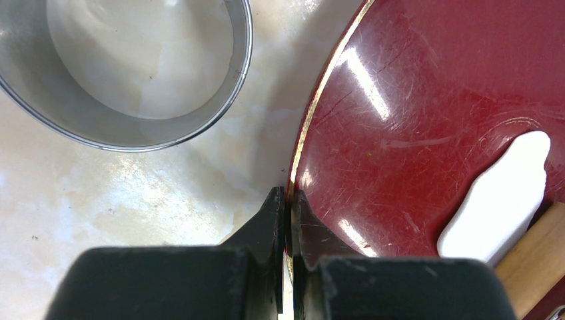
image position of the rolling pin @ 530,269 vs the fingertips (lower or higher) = Lower.
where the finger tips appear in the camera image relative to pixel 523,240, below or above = Above.
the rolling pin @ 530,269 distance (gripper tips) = 0.18 meters.
